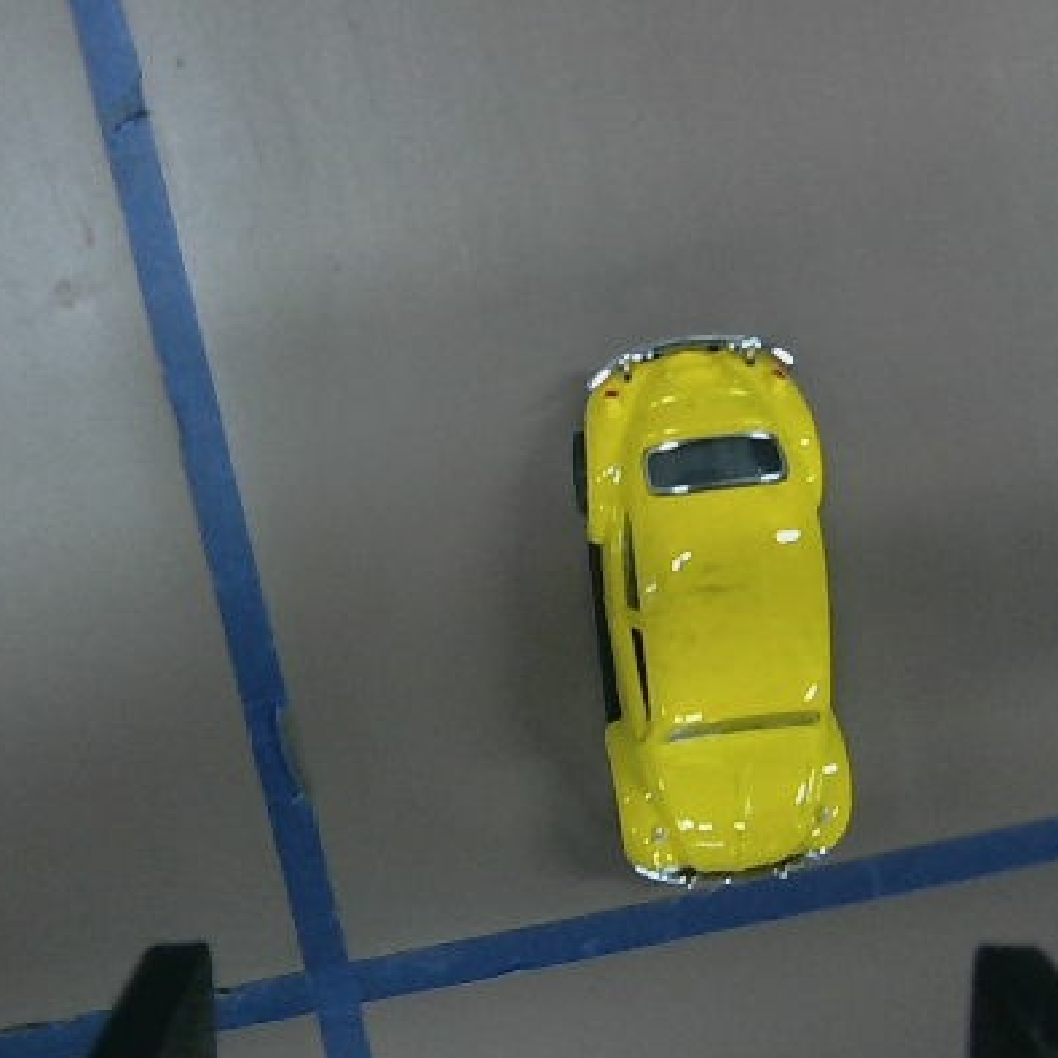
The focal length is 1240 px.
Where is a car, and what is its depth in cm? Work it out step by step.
Position in the image: (700, 445)
Endpoints: (681, 338), (747, 872)
Apparent size = √((747 - 681)² + (872 - 338)²) = 538 px
Physical size ≈ 10.9 cm
Depth = focal length · physical size / apparent size = 1240 · 10.9 / 538 = 25.1 cm
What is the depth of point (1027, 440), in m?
0.263
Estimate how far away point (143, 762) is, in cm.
27.1
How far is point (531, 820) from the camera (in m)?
0.274
